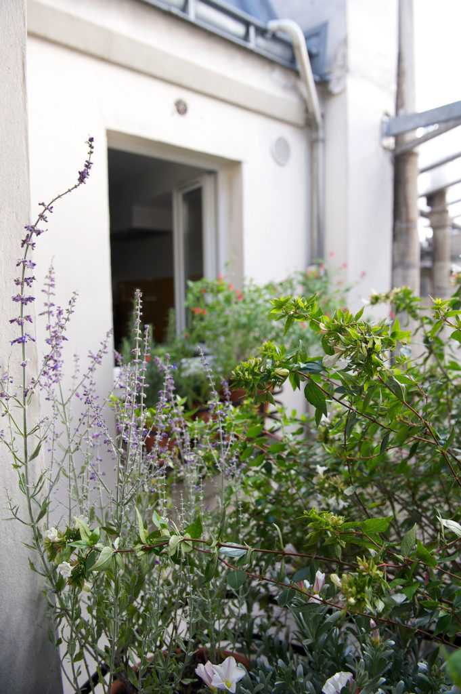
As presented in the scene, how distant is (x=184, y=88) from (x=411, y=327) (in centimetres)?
293

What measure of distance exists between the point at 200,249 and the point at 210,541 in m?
3.83

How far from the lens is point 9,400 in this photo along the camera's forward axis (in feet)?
5.35

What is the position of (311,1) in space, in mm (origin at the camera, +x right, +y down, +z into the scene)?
(719, -3054, 4965)

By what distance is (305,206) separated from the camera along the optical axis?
4953 millimetres

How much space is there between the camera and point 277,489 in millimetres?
2008

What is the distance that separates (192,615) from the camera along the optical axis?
1400mm

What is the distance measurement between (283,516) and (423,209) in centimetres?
610

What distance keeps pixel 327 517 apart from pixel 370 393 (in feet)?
0.98

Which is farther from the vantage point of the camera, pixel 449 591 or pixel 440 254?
pixel 440 254

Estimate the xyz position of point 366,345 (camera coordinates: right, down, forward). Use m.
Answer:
(0.29, 0.00, 1.20)

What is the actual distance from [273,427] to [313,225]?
3.23 m

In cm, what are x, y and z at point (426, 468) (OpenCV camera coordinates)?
(70, 43, 200)

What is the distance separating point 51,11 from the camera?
307 centimetres

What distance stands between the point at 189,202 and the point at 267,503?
138 inches

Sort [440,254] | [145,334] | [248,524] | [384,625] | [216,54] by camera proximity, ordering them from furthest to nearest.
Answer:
[440,254], [216,54], [248,524], [145,334], [384,625]

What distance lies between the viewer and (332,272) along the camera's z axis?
4.88 metres

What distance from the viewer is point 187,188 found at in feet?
15.9

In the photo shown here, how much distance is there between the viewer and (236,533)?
180 cm

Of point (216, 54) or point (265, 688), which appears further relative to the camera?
point (216, 54)

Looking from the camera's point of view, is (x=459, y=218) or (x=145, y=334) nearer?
(x=145, y=334)

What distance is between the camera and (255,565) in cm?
181

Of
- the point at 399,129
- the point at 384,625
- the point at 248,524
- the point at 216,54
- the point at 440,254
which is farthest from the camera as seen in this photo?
the point at 440,254
